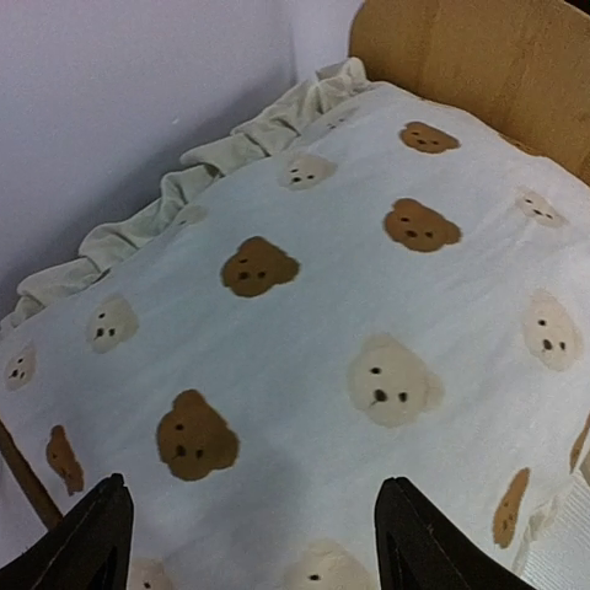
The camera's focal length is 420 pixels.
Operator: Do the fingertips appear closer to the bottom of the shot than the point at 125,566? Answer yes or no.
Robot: No.
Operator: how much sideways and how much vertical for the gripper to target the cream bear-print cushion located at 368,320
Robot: I'd say 1.8 inches to the right and 0.1 inches up.
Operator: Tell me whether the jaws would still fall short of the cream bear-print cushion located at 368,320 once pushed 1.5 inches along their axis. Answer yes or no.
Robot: Yes
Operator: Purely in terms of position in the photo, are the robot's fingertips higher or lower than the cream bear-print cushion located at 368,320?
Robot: The robot's fingertips are lower in the photo.
